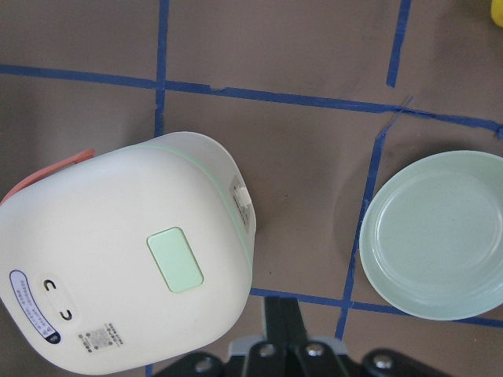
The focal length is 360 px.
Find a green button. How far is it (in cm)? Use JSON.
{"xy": [168, 245], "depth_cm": 24.3}
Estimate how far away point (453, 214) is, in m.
0.405
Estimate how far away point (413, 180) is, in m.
0.392
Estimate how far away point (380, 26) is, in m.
0.367
